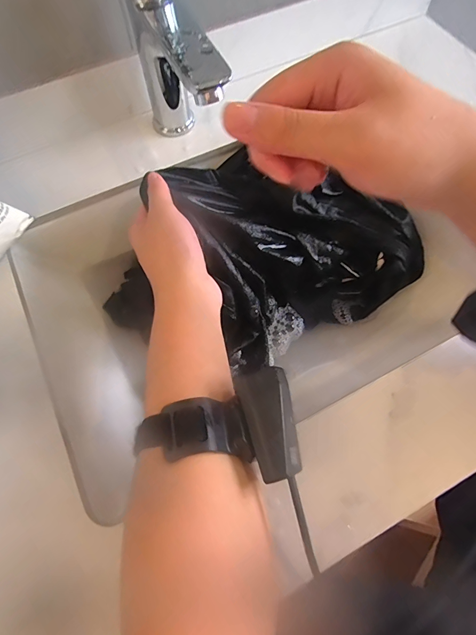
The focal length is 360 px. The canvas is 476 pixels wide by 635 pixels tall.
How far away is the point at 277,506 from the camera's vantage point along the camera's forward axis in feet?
0.863

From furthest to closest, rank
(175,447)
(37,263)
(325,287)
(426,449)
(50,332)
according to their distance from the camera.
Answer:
(325,287) > (37,263) > (50,332) > (426,449) > (175,447)

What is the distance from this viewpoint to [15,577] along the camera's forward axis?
35.0 cm

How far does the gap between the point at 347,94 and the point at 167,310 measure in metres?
0.178

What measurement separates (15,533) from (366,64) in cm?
50.0

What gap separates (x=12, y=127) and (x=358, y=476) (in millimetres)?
482

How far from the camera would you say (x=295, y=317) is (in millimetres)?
416

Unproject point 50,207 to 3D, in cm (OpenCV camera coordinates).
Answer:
(-20.2, -11.9, 38.5)

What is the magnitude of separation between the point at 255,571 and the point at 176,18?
436 millimetres

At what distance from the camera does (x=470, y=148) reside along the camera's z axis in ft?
0.562

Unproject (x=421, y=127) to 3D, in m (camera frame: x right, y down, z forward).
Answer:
(0.085, -0.087, 0.165)

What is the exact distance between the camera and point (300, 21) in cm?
54.2

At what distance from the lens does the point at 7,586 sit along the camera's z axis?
1.114ft

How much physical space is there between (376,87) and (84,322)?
0.339 meters

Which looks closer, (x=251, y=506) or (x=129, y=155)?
(x=251, y=506)

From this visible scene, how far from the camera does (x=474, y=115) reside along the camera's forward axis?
0.173 meters

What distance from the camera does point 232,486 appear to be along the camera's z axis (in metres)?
0.220

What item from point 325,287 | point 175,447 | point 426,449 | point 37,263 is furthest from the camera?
point 325,287

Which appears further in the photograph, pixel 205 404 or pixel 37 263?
pixel 37 263

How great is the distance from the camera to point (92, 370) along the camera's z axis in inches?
14.19

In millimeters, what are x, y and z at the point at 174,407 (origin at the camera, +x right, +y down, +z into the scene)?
(-41, 59, 232)

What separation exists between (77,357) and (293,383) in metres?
0.219

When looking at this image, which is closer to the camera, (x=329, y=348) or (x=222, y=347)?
(x=222, y=347)
